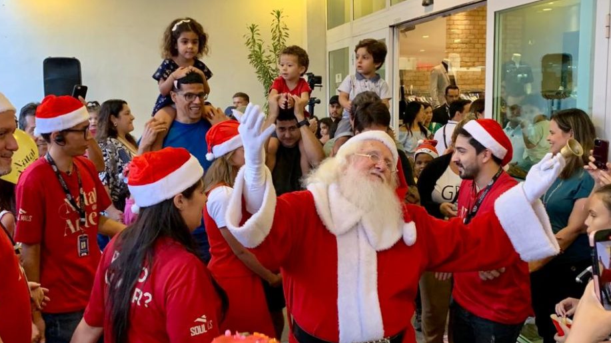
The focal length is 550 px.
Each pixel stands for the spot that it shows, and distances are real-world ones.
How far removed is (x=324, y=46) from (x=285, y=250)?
769 cm

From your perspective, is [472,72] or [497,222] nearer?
[497,222]

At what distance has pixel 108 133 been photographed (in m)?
4.21

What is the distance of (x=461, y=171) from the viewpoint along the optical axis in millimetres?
2756

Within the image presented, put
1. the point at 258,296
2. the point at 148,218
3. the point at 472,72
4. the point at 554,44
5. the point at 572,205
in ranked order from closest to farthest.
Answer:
the point at 148,218, the point at 258,296, the point at 572,205, the point at 554,44, the point at 472,72

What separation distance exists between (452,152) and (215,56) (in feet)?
20.2

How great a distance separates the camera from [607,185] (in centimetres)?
221

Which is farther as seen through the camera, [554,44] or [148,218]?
[554,44]

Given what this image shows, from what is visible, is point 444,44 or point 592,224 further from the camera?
point 444,44

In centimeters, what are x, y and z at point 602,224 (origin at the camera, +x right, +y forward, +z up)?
(115, 213, -21)

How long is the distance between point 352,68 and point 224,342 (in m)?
7.35

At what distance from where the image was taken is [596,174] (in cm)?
289

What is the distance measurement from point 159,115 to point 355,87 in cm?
236

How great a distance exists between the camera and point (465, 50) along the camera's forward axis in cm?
1024

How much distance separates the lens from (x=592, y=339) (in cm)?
101

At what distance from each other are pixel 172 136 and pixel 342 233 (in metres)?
1.73

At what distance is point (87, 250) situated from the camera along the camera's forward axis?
2726 millimetres

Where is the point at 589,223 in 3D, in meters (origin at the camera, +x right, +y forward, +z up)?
(1.13, 2.17, -0.21)

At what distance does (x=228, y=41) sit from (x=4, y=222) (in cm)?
661

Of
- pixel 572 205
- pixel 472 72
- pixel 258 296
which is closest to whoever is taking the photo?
pixel 258 296

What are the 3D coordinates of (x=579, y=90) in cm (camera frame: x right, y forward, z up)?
(176, 355, 52)

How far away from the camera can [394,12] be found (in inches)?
255

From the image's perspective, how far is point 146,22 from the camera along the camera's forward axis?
353 inches
